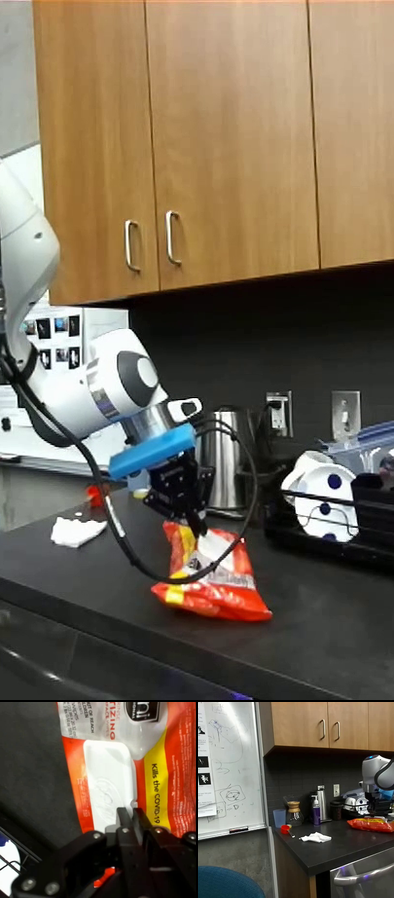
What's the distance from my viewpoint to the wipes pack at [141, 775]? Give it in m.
Approx. 0.171 meters
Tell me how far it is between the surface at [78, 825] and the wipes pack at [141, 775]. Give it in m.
Approx. 0.153 meters
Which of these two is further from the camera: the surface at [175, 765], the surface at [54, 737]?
The surface at [54, 737]
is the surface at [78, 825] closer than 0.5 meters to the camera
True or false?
True
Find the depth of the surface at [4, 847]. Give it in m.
Approx. 0.312 meters
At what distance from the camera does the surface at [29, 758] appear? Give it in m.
Approx. 0.282 meters
